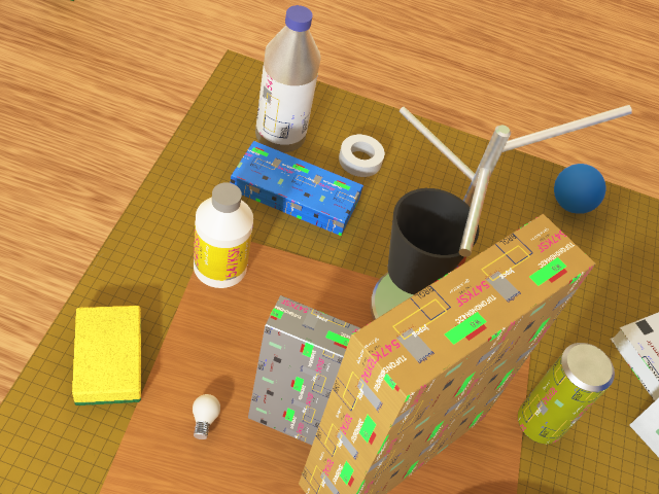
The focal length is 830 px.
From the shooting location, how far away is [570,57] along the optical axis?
9.042ft

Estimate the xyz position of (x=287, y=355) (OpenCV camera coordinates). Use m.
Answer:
(-0.036, 0.095, 0.723)

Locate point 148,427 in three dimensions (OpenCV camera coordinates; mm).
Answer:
(-180, 180, 826)

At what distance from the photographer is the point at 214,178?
1.031 metres

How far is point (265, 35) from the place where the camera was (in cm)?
257.7

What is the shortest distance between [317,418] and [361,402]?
18.5cm

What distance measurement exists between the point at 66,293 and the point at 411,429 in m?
1.447

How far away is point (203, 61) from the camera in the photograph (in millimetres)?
2465

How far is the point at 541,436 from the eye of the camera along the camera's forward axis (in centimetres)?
86.7

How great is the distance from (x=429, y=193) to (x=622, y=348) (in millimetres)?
377

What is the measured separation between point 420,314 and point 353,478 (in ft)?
0.591

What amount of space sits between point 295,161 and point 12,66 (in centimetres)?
160.3

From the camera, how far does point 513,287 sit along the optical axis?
0.626 metres

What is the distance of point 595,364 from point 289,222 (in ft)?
1.310

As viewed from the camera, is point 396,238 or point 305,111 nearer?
point 396,238

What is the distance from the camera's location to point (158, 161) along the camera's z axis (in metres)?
1.033

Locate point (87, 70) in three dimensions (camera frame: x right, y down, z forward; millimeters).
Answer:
(-692, -504, 2367)

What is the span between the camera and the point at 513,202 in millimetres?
1087

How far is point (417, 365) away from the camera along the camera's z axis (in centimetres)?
57.3
